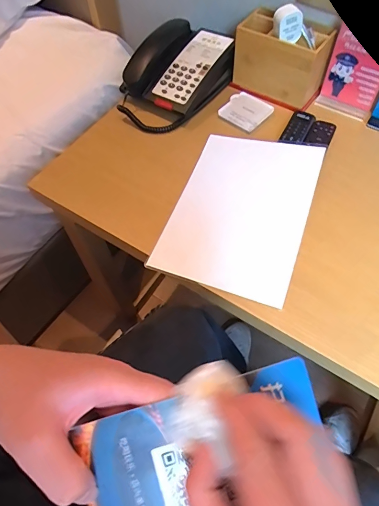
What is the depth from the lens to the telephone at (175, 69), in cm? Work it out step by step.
Edges: (138, 129), (231, 36)
Actual size across the view ≈ 26.3 cm
Apparent size = √((231 − 138)² + (129 − 36)²) = 132 px
Focal length ≈ 360 px
Distance from the camera = focal length × actual size / apparent size = 360 × 26.3 / 132 = 71.7 cm
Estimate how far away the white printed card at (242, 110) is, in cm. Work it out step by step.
Edges: (230, 96), (269, 117)
Actual size across the view ≈ 8.6 cm
Apparent size = √((269 − 230)² + (117 − 96)²) = 44 px
Distance from the camera = focal length × actual size / apparent size = 360 × 8.6 / 44 = 70.4 cm
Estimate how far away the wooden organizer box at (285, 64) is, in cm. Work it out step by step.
Edges: (235, 33), (328, 62)
Actual size across the view ≈ 18.9 cm
Apparent size = √((328 − 235)² + (62 − 33)²) = 97 px
Distance from the camera = focal length × actual size / apparent size = 360 × 18.9 / 97 = 70.1 cm
